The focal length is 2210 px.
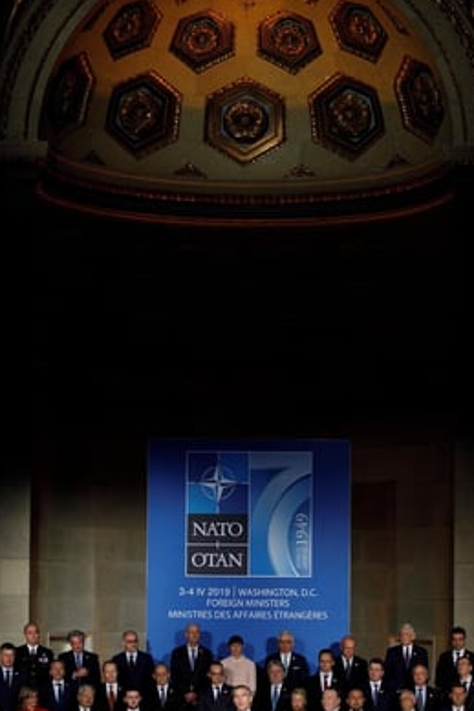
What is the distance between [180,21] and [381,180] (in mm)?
2993

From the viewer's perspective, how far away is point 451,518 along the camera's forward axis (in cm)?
2479

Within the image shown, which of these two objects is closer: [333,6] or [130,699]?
[130,699]

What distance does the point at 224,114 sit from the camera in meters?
26.7

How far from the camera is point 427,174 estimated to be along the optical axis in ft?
83.1

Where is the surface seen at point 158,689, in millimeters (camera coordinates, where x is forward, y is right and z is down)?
(21231, -758, 3224)

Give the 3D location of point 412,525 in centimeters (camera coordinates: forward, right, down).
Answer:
(2573, 205, 198)

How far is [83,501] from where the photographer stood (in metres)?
25.9

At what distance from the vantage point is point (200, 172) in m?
26.7

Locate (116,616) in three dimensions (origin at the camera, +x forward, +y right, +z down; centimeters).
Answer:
(2591, -142, 307)

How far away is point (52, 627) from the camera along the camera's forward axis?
2546cm

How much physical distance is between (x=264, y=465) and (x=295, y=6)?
18.0 feet

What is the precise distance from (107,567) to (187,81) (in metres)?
5.86

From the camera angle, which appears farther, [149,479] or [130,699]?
[149,479]

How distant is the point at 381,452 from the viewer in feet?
85.4

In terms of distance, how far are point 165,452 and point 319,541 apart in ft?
6.48

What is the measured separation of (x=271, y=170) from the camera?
2676 centimetres

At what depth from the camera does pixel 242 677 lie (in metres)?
21.7

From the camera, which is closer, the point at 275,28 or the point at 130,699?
the point at 130,699

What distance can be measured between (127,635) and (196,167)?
686cm

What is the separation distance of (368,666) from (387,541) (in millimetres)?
4545
